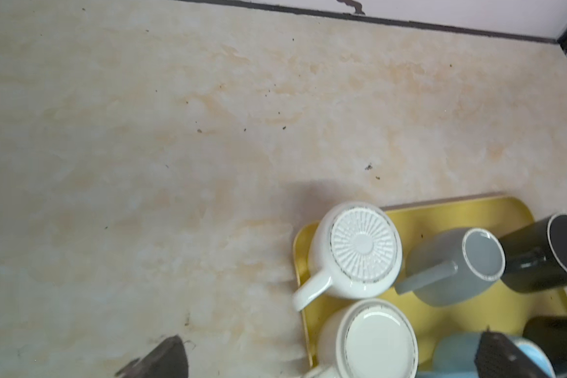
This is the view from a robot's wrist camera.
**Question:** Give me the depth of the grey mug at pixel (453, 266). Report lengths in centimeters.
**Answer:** around 34.5 centimeters

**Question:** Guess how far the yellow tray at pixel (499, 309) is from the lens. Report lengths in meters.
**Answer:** around 0.440 meters

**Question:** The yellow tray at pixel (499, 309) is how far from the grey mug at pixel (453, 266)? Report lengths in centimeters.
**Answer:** around 15.8 centimeters

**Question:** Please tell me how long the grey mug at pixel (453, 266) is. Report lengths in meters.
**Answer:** around 0.123 meters

